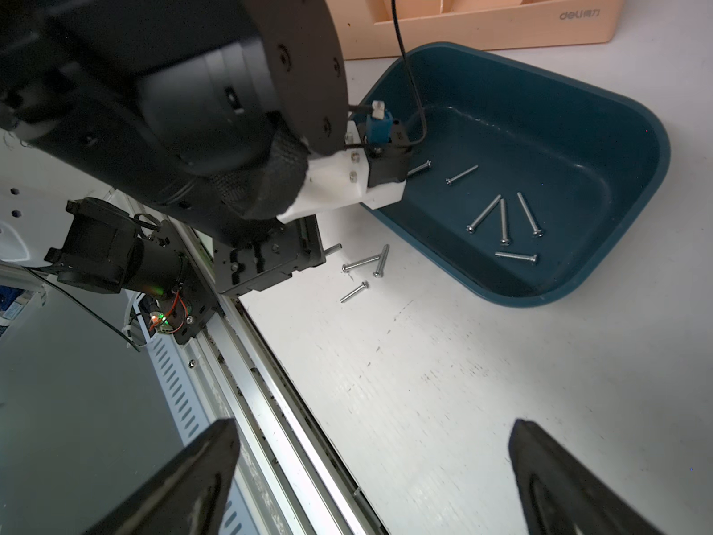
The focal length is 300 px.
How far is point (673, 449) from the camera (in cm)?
19.6
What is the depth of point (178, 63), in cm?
9.5
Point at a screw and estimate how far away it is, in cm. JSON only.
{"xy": [497, 199], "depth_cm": 28.5}
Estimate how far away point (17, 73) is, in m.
0.087
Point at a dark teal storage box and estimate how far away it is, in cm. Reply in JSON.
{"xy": [559, 140], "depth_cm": 27.0}
